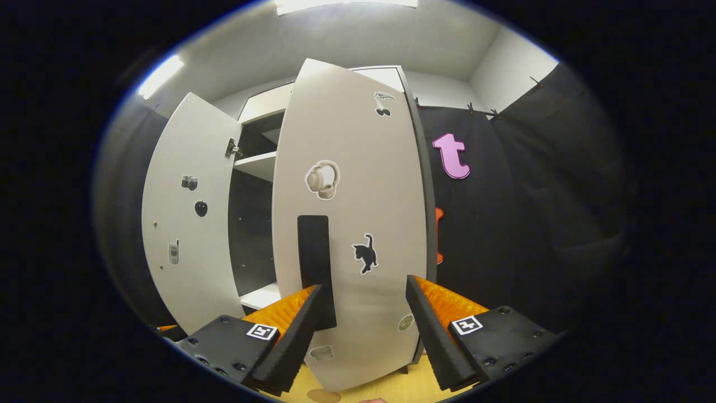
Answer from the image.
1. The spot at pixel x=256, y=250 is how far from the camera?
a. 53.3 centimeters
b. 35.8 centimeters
a
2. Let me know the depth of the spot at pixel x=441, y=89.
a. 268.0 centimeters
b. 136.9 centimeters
b
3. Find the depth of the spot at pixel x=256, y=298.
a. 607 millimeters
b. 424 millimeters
b
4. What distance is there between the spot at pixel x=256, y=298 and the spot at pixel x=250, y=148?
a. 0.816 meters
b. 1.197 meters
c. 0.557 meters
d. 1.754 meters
c
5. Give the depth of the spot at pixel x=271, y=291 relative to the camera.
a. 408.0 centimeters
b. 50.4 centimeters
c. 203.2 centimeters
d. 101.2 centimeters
b
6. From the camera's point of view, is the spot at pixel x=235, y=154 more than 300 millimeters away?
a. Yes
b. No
a
